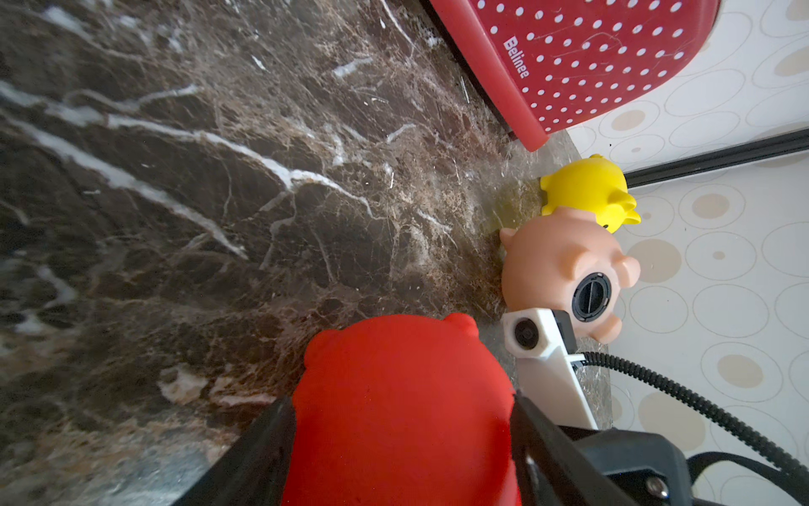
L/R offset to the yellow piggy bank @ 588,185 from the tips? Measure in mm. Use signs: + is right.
+261
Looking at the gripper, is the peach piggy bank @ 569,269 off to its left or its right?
right
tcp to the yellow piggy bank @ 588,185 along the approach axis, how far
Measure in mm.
327
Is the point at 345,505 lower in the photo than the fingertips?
yes
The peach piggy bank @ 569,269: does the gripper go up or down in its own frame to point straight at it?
down
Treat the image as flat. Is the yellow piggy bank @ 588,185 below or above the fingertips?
above
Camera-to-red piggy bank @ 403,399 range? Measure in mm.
101
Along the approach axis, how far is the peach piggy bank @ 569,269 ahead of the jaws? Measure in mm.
146
